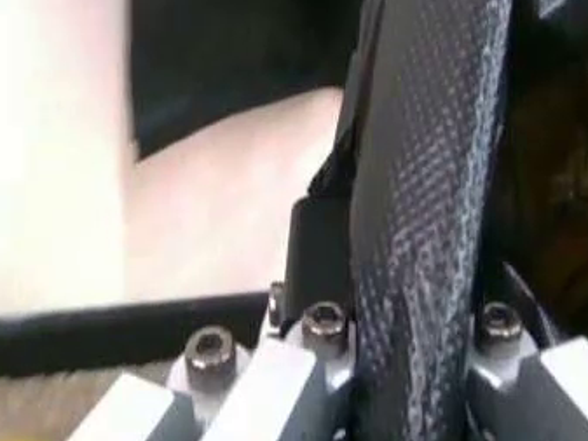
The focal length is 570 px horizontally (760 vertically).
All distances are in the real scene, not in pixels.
The spot at pixel [205, 54] and the spot at pixel [250, 89] are 1.9 in apart.
The range from the camera to the spot at pixel [360, 342] is 3.7 in.
The distance from the camera to the spot at pixel [205, 54] is 13.5 in.
The distance from the spot at pixel [201, 72] to the spot at pixel [360, 342] is 10.7 in.
